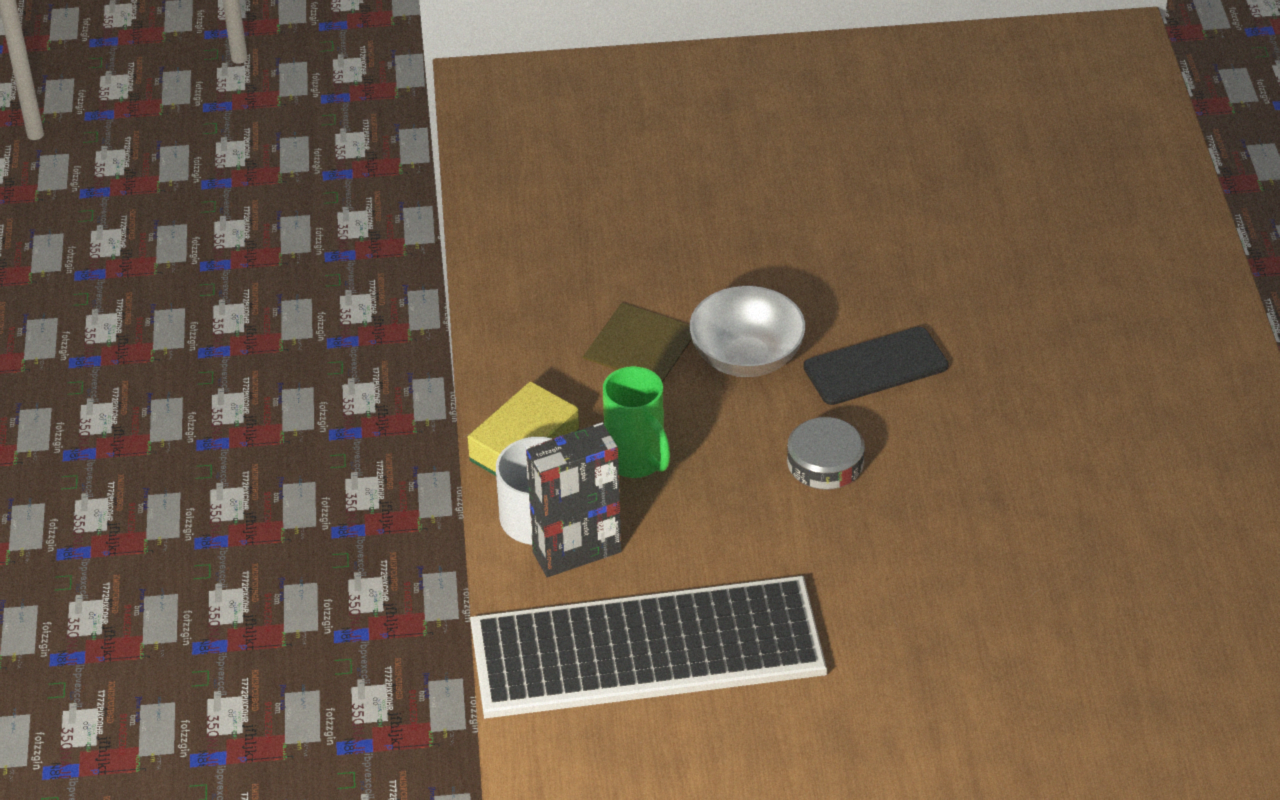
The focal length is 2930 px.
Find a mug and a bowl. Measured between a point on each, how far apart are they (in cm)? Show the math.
Mug: pixel (636, 421), depth ~ 318.8 cm
Bowl: pixel (747, 330), depth ~ 340.7 cm
Offset across the image ~ 16.6 cm
Depth offset = 340.7 - 318.8 = 21.9 cm
Distance = sqrt(offset across the image**2 + depth offset**2) = sqrt(16.6**2 + 21.9**2) = 27.5 cm
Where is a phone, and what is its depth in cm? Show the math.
Position in the image: (875, 365)
Edges: (813, 384), (938, 347)
Apparent size = sqrt((938 - 813)**2 + (384 - 347)**2) = 130 px
Actual size ~ 15.6 cm
Depth = focal length * actual size / apparent size = 2930 * 15.6 / 130 = 351.6 cm
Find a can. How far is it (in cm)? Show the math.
Position in the image: (825, 453)
Edges: (787, 453), (863, 453)
Apparent size = 863 - 787 = 76 px
Actual size ~ 8.4 cm
Depth = focal length * actual size / apparent size = 2930 * 8.4 / 76 = 323.8 cm
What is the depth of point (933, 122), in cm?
367.2
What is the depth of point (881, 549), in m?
3.171
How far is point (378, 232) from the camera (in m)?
4.743
